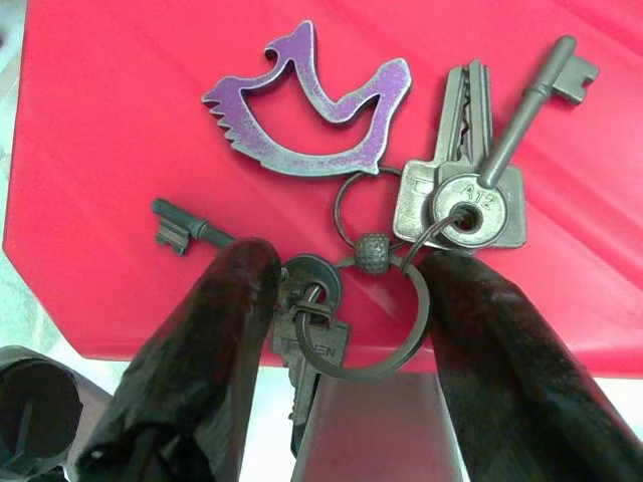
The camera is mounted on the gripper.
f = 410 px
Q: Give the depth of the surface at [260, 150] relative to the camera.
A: about 0.117 meters
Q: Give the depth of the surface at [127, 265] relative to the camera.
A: about 0.131 meters
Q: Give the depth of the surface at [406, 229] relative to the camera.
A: about 0.097 meters
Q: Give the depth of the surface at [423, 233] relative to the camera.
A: about 0.094 meters
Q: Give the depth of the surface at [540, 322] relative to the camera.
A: about 0.065 meters
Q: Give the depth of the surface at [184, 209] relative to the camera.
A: about 0.127 meters
